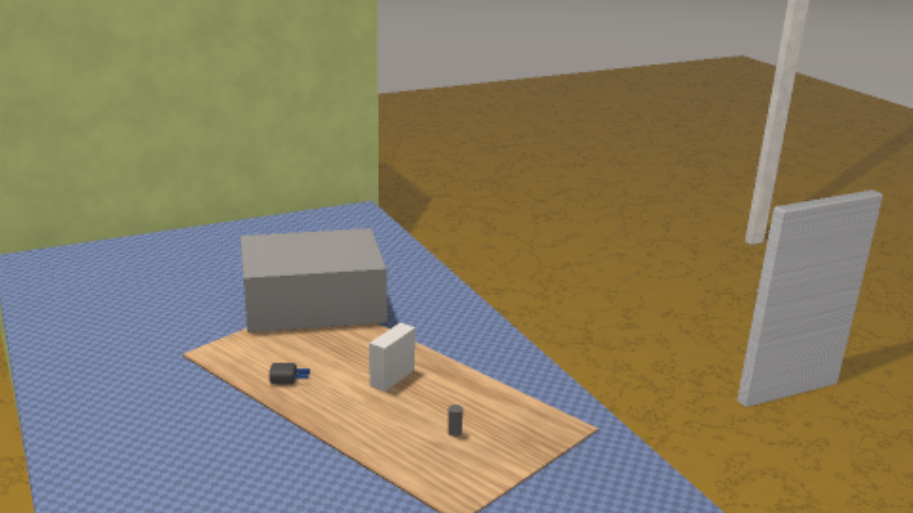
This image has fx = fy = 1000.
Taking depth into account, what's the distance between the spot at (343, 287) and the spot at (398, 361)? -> About 164 mm
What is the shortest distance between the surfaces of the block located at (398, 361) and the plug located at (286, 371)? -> About 73 mm
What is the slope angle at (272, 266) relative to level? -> About 1°
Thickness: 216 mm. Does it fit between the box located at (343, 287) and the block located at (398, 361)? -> No
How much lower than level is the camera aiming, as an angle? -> About 24°
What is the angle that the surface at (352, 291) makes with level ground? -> About 90°
